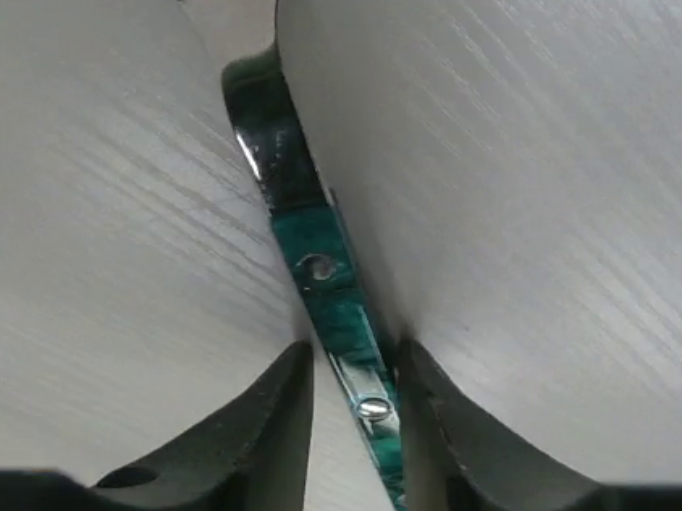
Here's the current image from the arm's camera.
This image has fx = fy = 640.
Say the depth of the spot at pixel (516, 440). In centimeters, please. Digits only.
8.9

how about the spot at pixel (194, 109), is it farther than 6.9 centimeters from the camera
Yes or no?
Yes.

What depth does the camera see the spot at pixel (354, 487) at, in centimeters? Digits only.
18.4

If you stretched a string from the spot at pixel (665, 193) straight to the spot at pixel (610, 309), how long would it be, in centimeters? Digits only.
3.0

